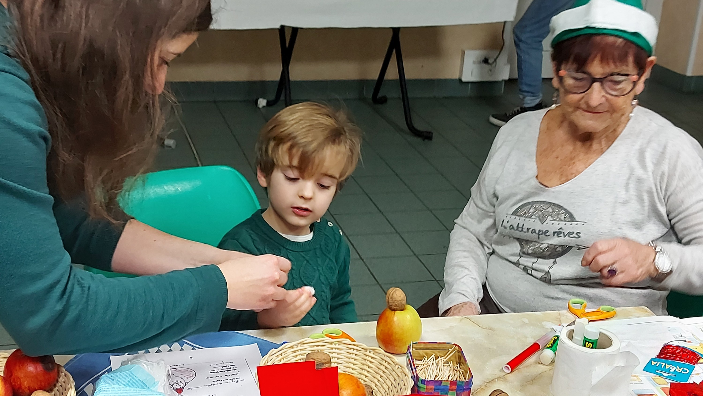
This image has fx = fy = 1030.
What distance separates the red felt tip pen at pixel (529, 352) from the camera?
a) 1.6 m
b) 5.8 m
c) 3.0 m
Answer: a) 1.6 m
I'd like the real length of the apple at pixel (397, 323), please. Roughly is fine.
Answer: 0.1 m
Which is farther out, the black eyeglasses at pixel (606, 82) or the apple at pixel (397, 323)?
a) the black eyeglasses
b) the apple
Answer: a) the black eyeglasses
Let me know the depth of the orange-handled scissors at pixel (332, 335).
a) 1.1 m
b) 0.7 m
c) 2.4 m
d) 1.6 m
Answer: d) 1.6 m
